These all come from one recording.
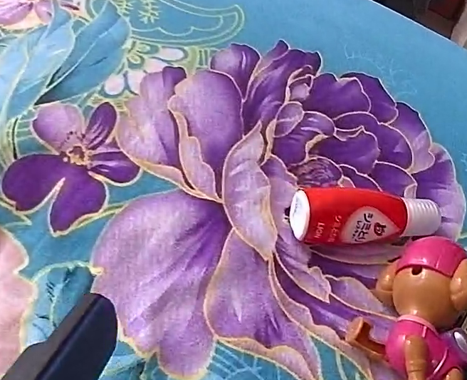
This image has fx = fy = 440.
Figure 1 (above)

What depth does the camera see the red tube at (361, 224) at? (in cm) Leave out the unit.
18.8
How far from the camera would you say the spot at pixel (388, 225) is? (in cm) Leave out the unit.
19.1
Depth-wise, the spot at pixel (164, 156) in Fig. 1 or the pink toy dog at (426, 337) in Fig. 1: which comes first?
pink toy dog at (426, 337) in Fig. 1
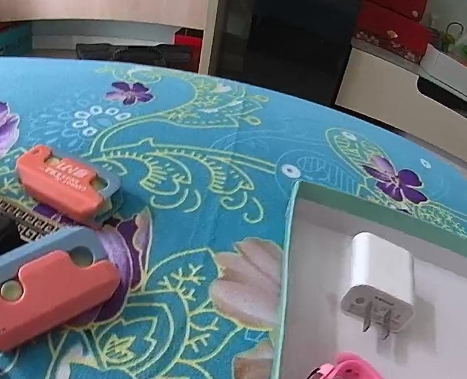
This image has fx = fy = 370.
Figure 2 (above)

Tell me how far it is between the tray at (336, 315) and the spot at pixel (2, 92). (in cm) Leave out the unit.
34.8
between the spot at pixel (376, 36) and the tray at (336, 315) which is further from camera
spot at pixel (376, 36)
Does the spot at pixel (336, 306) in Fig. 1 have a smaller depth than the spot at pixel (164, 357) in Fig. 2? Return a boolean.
false
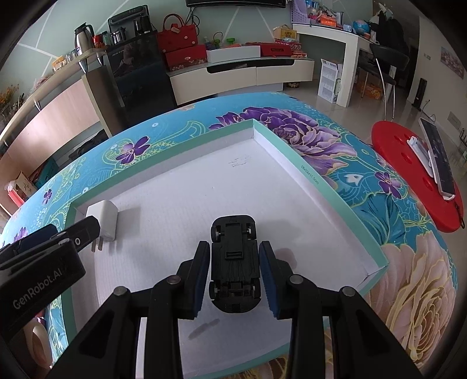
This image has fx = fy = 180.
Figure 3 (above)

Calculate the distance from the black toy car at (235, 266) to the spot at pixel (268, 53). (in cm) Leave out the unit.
161.4
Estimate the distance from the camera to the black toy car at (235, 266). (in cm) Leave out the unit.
11.4
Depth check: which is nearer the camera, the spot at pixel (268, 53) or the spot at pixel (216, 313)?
spot at pixel (216, 313)
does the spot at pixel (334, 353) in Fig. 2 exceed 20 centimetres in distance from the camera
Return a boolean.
false
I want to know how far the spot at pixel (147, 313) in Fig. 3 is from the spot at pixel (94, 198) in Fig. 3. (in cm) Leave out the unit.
20.6
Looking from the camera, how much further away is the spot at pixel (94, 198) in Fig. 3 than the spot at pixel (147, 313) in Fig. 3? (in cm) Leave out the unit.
12.9
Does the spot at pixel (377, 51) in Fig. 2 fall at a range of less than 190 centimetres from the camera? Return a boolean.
true
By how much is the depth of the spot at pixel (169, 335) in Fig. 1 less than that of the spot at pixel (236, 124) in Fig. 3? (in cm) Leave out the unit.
5.9
